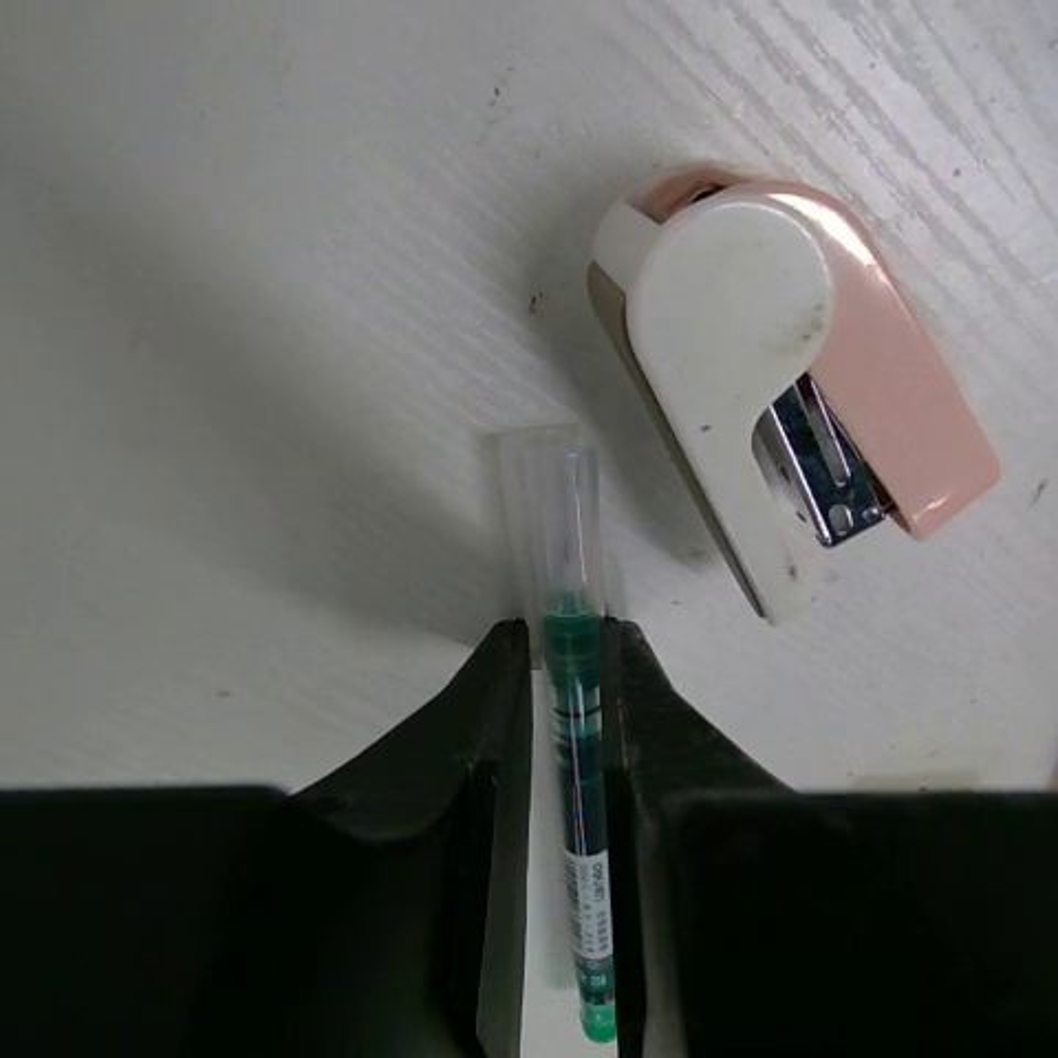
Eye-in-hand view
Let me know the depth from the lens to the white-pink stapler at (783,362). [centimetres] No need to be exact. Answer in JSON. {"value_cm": 11}
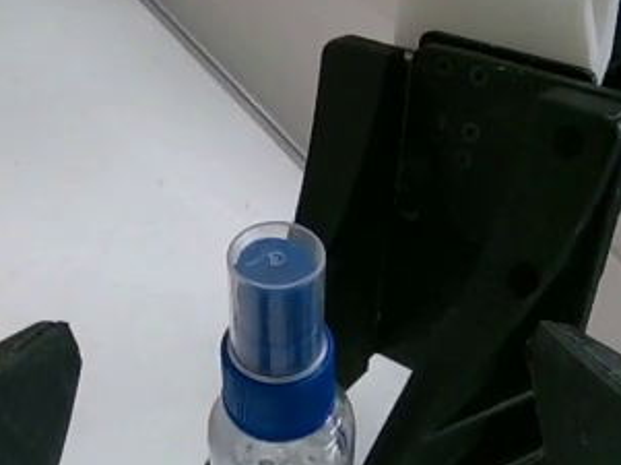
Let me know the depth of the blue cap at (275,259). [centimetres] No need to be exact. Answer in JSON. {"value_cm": 14}
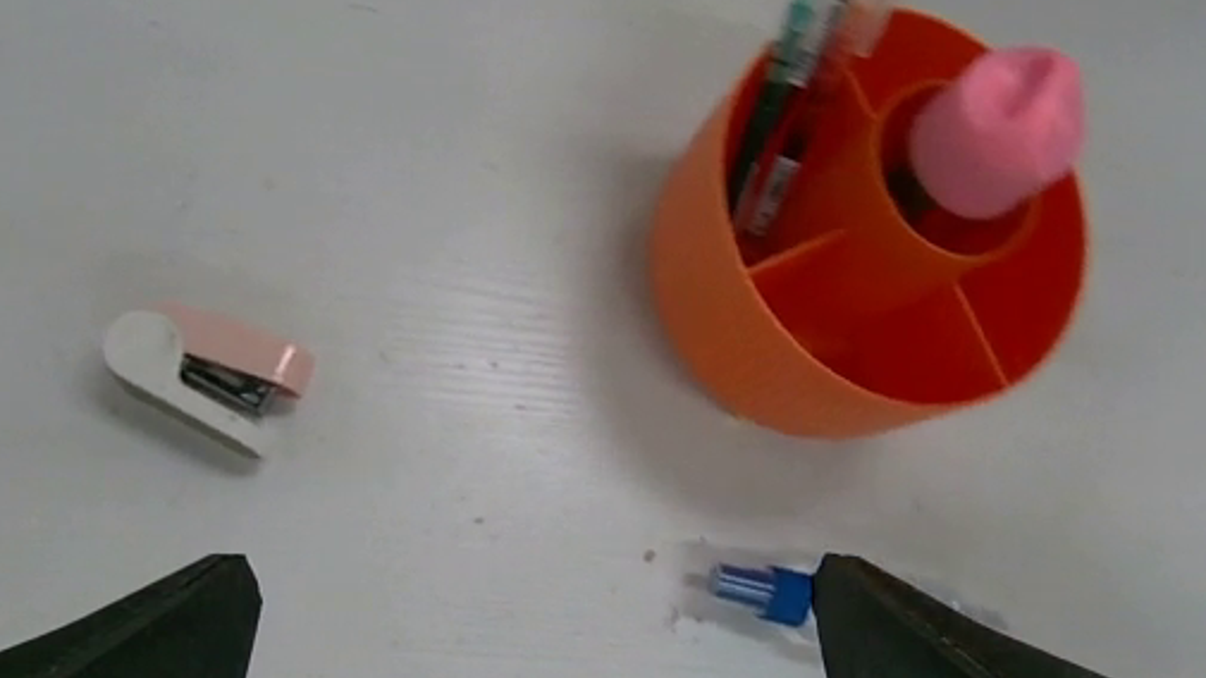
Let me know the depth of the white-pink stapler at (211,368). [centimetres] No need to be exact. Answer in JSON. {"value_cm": 32}
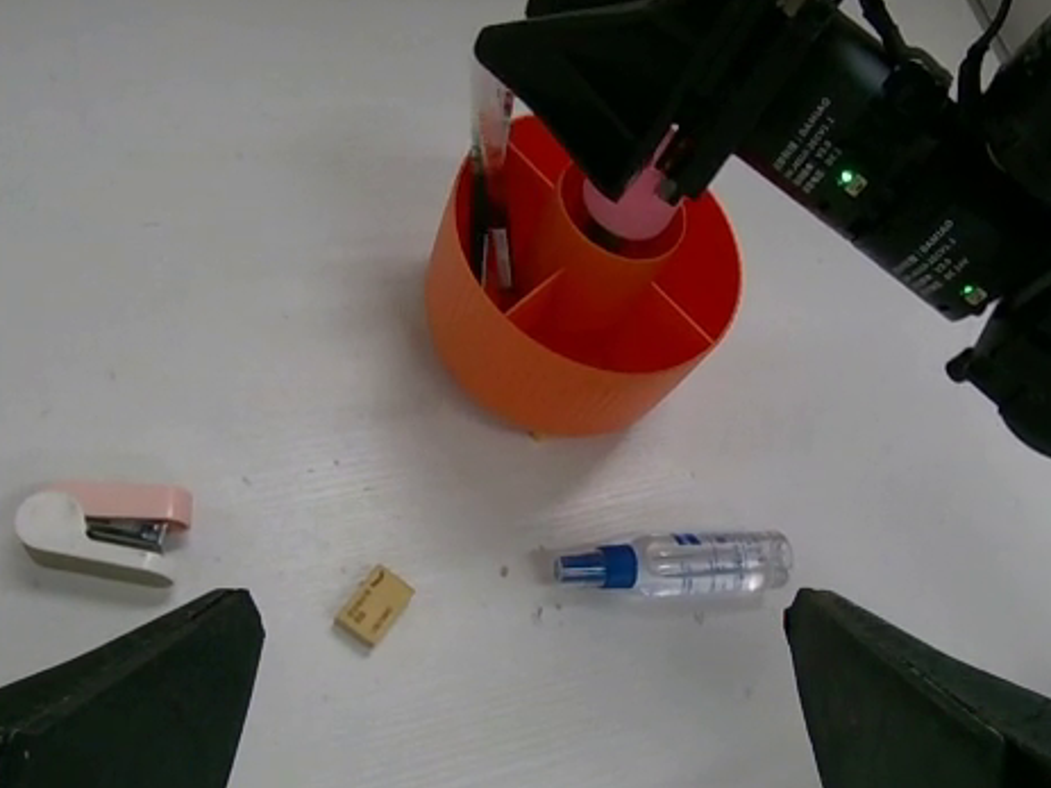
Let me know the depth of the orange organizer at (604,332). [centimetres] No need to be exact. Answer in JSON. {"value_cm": 43}
